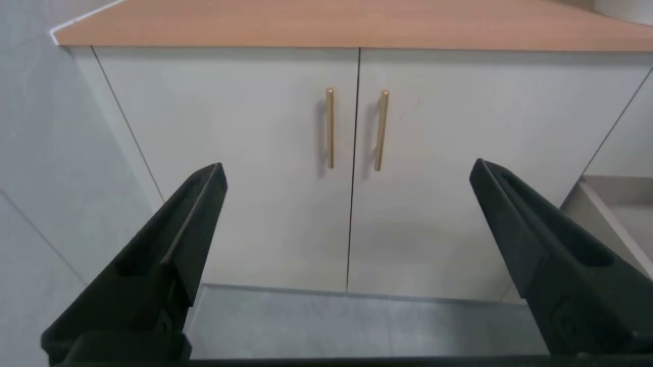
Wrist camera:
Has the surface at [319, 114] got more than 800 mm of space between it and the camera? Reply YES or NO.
NO
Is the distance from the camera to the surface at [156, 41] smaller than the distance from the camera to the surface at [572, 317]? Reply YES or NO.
NO
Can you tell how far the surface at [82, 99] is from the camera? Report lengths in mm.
approximately 529 mm
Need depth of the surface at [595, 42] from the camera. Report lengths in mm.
approximately 428 mm
